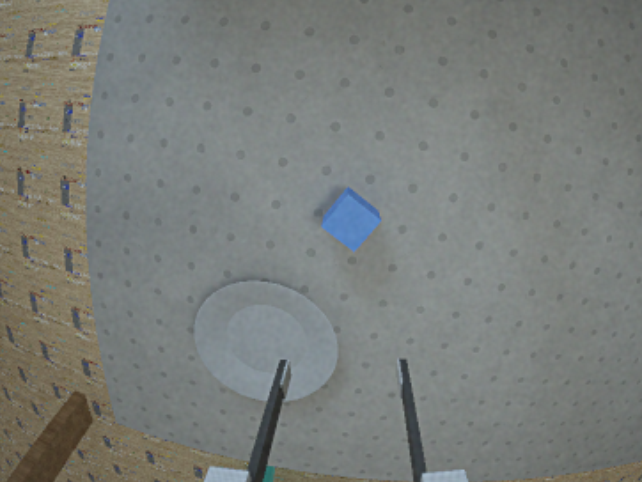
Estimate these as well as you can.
[request] The plate at (265, 335) closer than 20 cm to the lens?
[reply] no
[request] I need to know: is the cube at (352, 218) over 20 cm from the camera?
[reply] yes
[request] Estimate the distance from the camera to the spot at (586, 117). A rough figure will do.
[reply] about 40 cm
[request] What's the distance from my viewpoint to the spot at (304, 192)? A rough figure will do.
[reply] about 47 cm
